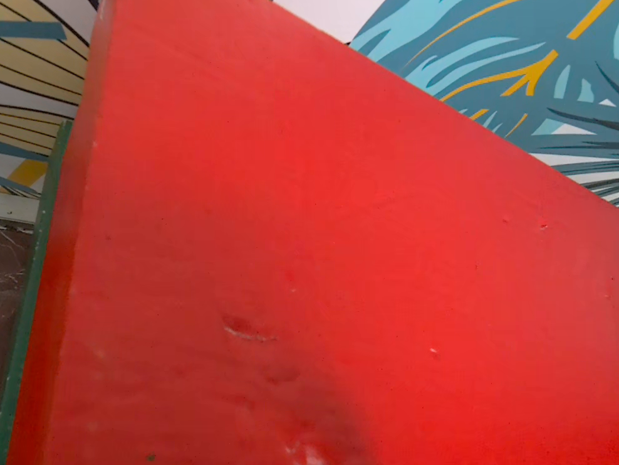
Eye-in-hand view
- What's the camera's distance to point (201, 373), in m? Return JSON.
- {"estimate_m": 0.086}
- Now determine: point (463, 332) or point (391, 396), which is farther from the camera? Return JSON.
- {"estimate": "point (463, 332)"}
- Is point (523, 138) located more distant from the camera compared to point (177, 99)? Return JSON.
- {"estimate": true}
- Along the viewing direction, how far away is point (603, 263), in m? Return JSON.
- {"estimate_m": 0.256}
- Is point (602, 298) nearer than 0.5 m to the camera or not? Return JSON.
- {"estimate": true}
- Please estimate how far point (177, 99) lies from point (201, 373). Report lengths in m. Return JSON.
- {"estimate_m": 0.070}
